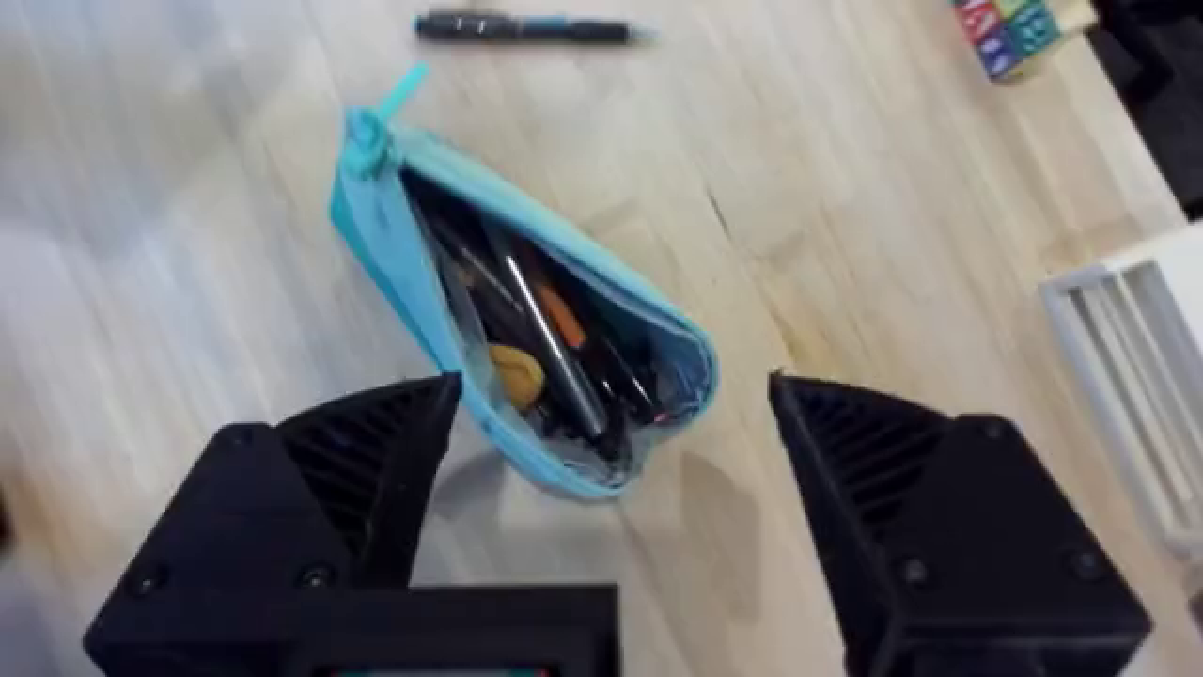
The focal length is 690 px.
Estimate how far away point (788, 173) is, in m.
0.439
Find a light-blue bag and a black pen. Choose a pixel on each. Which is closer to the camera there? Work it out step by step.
Light-blue bag: at (382, 232), depth ≈ 34.4 cm
Black pen: at (470, 27), depth ≈ 41.2 cm
Compare the depths: 34.4 < 41.2
Answer: light-blue bag
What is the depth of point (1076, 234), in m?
0.465
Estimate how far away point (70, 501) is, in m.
0.346
